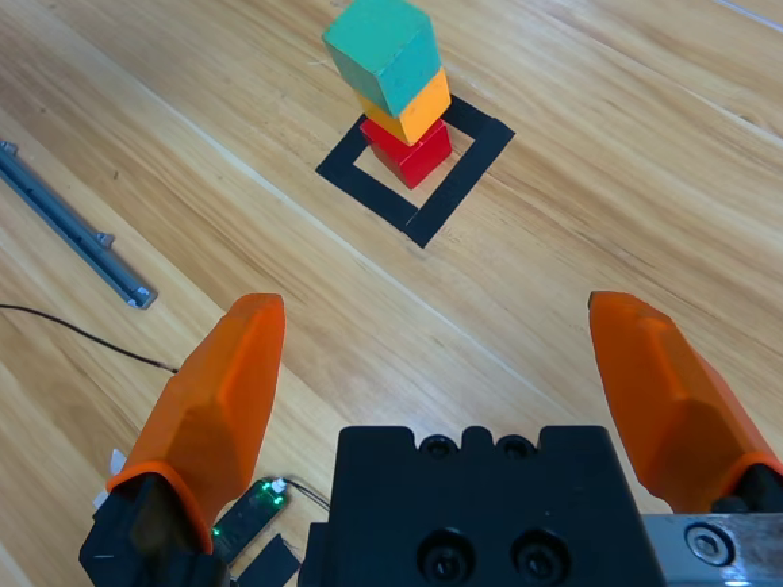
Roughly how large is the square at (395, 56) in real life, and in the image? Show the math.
Actual size ≈ 5.5 cm
Edge pixels: (344, 9), (426, 84)
Apparent size = √((426 − 344)² + (84 − 9)²) = 111 px
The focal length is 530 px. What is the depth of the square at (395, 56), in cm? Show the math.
Depth = focal length × actual size ÷ apparent size = 530 × 5.5 ÷ 111 = 26.3 cm
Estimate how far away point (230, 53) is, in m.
0.422
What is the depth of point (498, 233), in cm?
35.0
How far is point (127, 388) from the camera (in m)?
0.374
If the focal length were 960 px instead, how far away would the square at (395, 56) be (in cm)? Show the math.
Depth = focal length × actual size ÷ apparent size = 960 × 5.5 ÷ 111 = 47.6 cm
